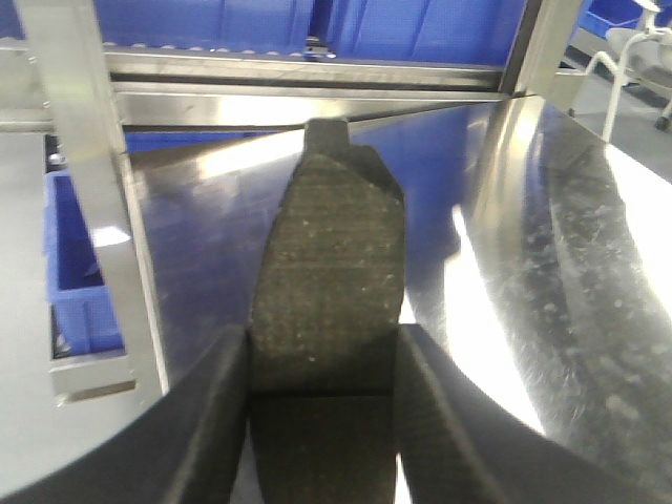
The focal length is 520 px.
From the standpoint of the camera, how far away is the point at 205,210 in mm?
529

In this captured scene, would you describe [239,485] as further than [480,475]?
Yes

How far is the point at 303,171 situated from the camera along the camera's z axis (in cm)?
11.6

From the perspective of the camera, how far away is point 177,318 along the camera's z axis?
422mm

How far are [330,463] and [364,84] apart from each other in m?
0.662

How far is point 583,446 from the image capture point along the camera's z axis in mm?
362

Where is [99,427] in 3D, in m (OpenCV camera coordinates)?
(-0.509, 0.452, 1.185)

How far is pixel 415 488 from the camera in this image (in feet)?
0.303

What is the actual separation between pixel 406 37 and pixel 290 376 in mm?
730

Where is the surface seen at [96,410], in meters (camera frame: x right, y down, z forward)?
(-0.528, 0.421, 1.213)

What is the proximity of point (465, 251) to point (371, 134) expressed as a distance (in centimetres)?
23.5

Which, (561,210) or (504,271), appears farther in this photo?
(561,210)

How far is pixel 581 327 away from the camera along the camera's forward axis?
1.454 ft

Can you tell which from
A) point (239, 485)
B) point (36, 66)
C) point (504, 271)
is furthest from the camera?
point (36, 66)

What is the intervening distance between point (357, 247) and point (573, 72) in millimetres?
891

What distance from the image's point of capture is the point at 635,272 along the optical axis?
501 millimetres

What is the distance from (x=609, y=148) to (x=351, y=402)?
686 millimetres

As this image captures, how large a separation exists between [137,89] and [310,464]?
21.27 inches

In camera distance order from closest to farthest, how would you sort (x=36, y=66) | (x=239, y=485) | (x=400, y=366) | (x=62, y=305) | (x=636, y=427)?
(x=400, y=366) < (x=239, y=485) < (x=636, y=427) < (x=36, y=66) < (x=62, y=305)

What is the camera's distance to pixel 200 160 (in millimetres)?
599

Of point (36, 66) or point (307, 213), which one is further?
point (36, 66)

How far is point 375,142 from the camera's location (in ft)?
2.167

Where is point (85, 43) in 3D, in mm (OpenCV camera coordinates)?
(-229, -180, 504)
